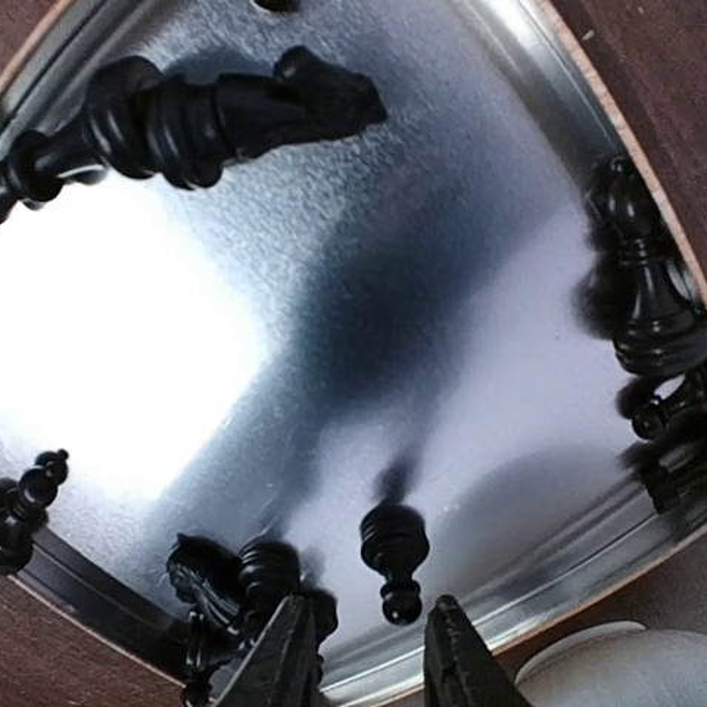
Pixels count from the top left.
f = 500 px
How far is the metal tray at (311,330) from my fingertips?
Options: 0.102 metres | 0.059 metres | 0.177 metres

0.059 metres

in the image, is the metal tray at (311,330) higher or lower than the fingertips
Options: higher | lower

higher

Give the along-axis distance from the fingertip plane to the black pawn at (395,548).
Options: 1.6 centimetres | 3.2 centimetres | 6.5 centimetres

1.6 centimetres

